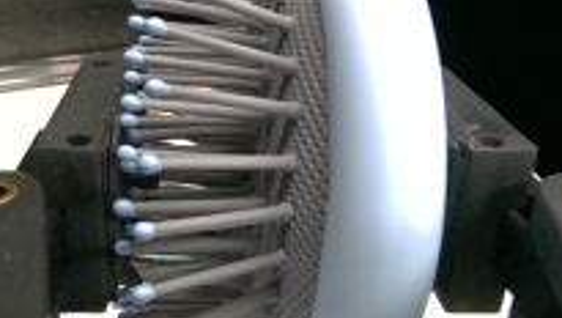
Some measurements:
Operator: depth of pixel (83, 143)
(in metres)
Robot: 0.084 m.
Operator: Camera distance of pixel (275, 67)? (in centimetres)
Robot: 9.5 cm.
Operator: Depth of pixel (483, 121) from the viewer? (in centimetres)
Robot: 9.3 cm.
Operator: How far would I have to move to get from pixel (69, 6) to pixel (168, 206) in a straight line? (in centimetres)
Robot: 149.4 cm.
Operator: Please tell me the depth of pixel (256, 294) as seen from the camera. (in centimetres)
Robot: 9.5 cm.
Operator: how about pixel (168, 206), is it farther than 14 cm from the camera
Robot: No.
